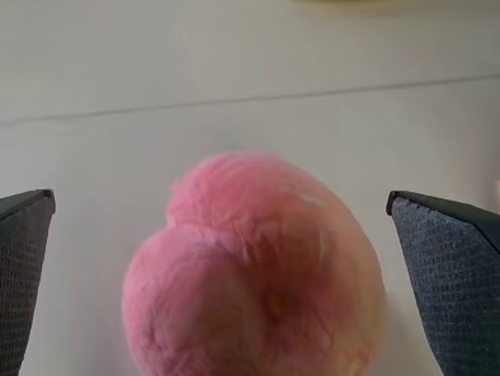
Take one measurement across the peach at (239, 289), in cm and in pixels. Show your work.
True size ≈ 6.0 cm
Edge pixels: (150, 237), (368, 364)
Size in pixels = √((368 − 150)² + (364 − 237)²) = 252 px
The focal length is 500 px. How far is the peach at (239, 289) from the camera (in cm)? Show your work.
Depth = focal length × true size ÷ size in pixels = 500 × 6.0 ÷ 252 = 11.9 cm
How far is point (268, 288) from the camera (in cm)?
11.2
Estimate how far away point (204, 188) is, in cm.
13.0
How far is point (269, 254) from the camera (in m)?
0.113
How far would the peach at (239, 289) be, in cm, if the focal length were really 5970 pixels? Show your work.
Depth = focal length × true size ÷ size in pixels = 5970 × 6.0 ÷ 252 = 142.1 cm
